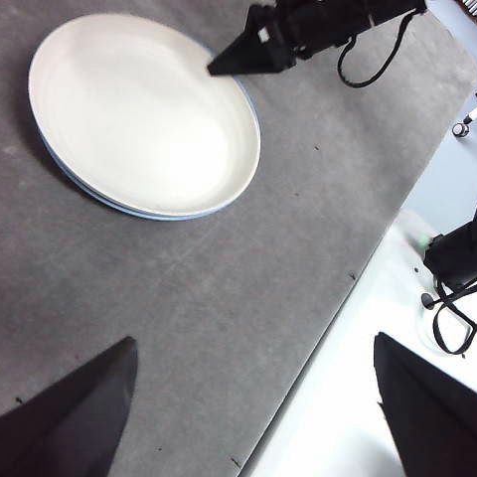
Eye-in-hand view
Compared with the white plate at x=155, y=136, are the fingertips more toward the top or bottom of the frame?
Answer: bottom
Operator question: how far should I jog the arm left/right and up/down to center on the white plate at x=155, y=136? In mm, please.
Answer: left 97 mm, up 12 mm
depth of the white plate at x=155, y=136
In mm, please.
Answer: about 427 mm
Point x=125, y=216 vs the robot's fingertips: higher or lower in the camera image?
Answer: higher
